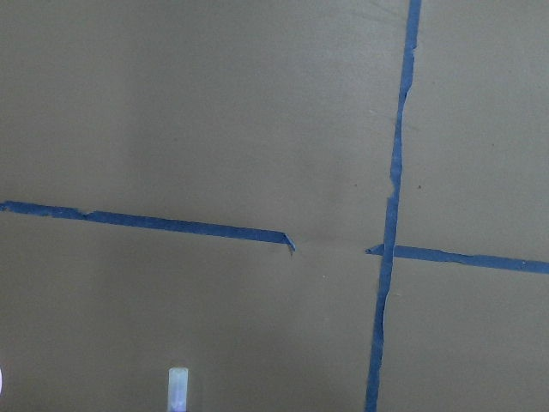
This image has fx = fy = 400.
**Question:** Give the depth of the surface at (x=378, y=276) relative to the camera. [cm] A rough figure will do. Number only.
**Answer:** 34

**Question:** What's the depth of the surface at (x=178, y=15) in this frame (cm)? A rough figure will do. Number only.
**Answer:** 35

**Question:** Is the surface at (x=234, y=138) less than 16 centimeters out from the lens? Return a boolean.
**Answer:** False

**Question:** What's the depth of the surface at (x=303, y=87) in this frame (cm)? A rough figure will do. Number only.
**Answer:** 35

